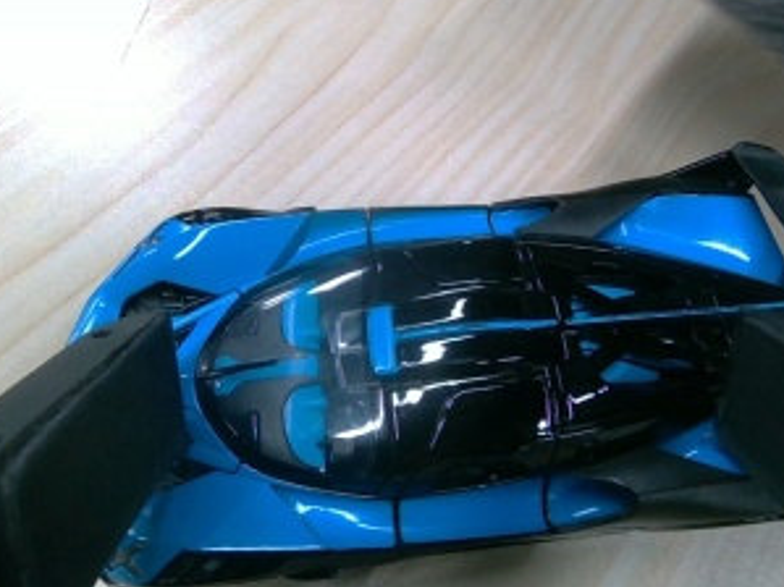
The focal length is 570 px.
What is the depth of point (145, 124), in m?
0.149
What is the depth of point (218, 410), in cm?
9.0
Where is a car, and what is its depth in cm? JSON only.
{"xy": [452, 362], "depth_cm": 8.6}
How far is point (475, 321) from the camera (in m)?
0.088
